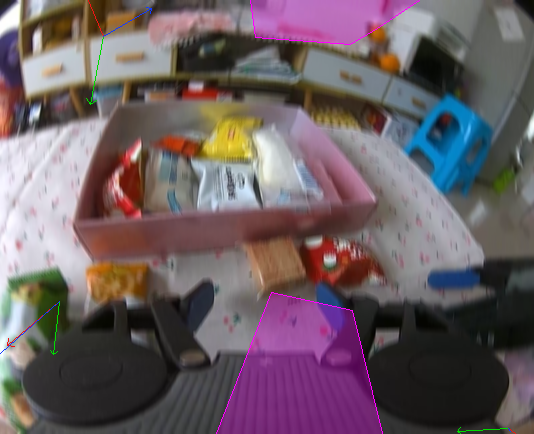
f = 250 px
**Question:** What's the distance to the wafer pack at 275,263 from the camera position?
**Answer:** Its depth is about 18 cm.

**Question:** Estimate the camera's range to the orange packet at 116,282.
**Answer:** Looks like 14 cm.

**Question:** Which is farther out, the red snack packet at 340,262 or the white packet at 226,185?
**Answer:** I think the white packet.

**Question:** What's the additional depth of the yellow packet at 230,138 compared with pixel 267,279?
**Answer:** The gap is 8 cm.

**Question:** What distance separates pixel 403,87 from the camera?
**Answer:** I'd estimate 99 cm.

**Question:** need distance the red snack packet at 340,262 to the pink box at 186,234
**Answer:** Roughly 12 cm.

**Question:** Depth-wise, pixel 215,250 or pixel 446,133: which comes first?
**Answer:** Should be pixel 215,250.

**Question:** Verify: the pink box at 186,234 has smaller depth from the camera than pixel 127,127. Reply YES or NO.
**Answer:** YES

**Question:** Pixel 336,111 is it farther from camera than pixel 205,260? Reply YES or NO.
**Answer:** YES

